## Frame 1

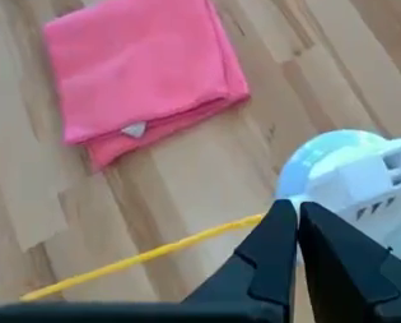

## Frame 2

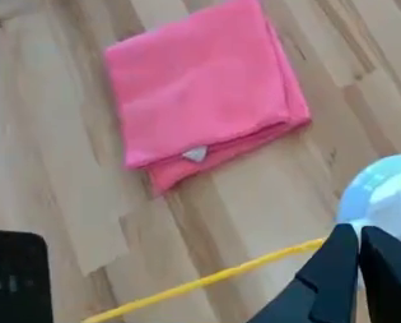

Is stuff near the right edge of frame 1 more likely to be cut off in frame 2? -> Yes
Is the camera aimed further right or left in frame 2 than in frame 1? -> Left
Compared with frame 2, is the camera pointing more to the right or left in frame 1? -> Right
